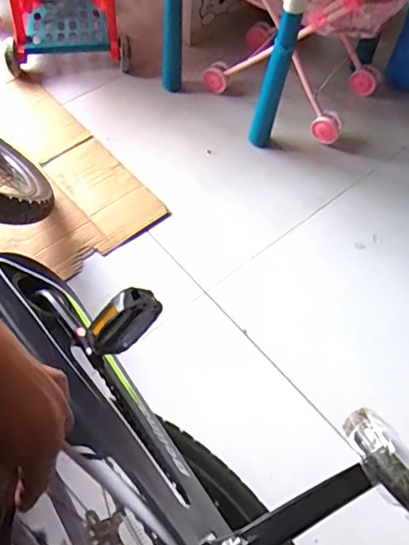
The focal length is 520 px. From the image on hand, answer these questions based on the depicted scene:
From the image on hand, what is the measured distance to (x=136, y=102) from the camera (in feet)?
3.969

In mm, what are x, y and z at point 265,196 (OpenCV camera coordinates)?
(126, -159, 1085)

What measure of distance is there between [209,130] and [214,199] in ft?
0.627

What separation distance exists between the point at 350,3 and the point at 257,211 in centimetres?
41.7

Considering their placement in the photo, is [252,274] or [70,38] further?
[70,38]

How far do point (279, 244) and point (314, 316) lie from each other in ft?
0.515

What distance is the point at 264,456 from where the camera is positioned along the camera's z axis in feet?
2.869

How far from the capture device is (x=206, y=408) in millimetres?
926

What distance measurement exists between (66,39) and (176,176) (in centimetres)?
46.6

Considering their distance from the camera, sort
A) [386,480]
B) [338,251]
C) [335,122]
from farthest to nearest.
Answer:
[335,122] > [338,251] > [386,480]

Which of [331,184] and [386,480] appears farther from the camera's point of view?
[331,184]

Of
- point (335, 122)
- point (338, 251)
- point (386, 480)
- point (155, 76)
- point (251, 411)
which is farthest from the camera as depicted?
point (155, 76)

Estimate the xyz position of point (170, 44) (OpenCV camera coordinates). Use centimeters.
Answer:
(-7.5, -50.7, 113.1)

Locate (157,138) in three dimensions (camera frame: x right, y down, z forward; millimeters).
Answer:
(-108, -305, 1166)

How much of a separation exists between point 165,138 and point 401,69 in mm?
593

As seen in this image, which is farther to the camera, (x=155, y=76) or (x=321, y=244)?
(x=155, y=76)

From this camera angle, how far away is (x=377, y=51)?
4.117 feet

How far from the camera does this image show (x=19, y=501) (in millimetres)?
399

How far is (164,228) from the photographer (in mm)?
1044

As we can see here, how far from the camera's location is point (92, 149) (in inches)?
44.94

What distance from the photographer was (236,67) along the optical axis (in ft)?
3.858

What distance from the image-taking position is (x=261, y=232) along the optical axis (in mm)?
1044

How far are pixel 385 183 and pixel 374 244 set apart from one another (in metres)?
0.161
